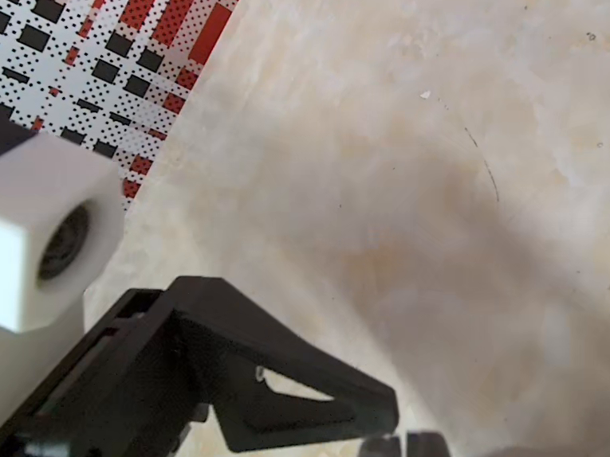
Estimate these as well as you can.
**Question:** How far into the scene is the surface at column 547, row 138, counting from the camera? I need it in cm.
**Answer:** About 22.9 cm.

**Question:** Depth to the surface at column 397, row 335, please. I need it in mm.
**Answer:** About 273 mm.

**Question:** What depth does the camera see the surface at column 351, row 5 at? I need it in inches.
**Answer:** About 15.2 in.

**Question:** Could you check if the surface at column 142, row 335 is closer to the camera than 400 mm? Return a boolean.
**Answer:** True

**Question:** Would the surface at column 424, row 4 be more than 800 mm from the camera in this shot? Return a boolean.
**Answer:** False

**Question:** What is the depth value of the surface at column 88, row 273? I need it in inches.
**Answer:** About 5.8 in.

